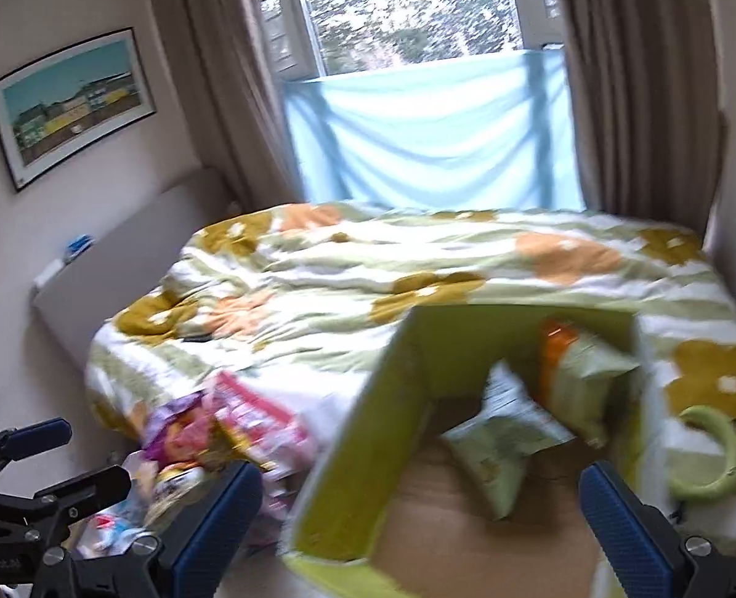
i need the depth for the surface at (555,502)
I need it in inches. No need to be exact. 12 inches
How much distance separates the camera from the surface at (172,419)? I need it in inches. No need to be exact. 18 inches
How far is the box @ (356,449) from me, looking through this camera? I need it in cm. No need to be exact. 32 centimeters
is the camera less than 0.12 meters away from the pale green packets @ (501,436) no
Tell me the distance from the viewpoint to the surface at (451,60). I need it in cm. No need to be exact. 127 centimeters
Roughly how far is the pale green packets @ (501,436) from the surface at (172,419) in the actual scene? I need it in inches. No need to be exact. 17 inches
